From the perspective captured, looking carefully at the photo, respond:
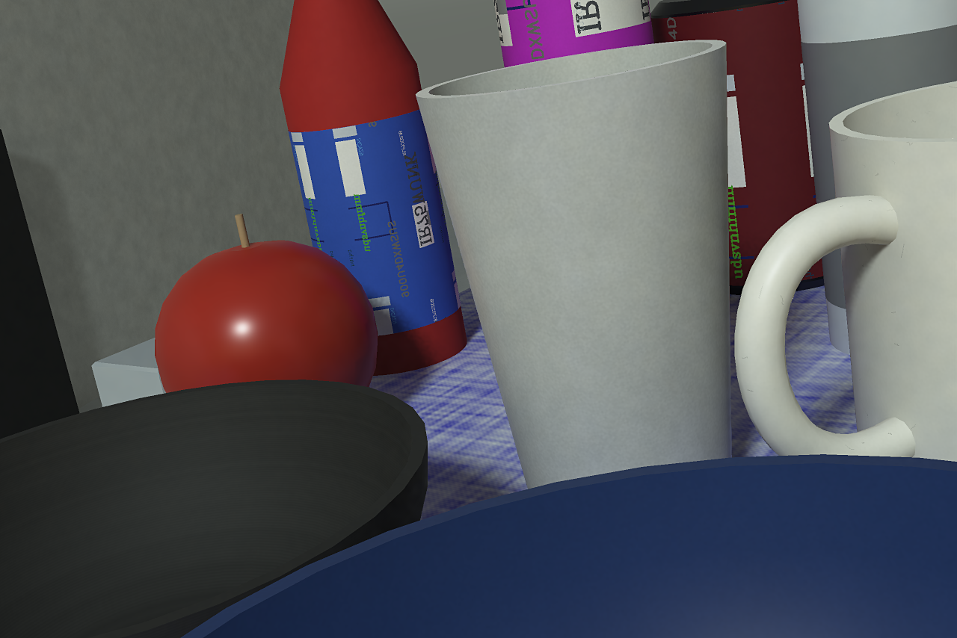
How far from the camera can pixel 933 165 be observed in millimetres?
235

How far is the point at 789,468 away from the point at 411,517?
0.081 meters

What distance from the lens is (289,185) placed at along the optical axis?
4917 mm

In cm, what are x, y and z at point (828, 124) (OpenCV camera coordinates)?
(10.3, -5.7, 36.0)

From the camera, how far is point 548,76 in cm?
31.0

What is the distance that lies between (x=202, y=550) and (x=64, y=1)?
3.746 m

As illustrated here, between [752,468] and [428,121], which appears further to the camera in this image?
[428,121]

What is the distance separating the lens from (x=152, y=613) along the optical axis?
0.923 feet

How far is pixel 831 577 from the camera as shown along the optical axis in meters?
0.171

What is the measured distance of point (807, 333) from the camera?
1.330 feet

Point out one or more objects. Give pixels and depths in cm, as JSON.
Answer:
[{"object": "mug", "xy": [878, 283], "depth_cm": 25.6}]

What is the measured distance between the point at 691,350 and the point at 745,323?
3.1 cm

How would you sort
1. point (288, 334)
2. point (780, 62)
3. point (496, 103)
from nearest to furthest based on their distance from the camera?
point (496, 103)
point (288, 334)
point (780, 62)

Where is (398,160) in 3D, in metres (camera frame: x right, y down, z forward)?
(-0.028, -0.055, 0.423)

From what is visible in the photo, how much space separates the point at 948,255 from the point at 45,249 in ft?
11.738

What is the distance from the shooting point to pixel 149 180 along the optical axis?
404.1 cm

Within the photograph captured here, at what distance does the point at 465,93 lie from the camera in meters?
0.300

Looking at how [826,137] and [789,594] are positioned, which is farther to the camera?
[826,137]
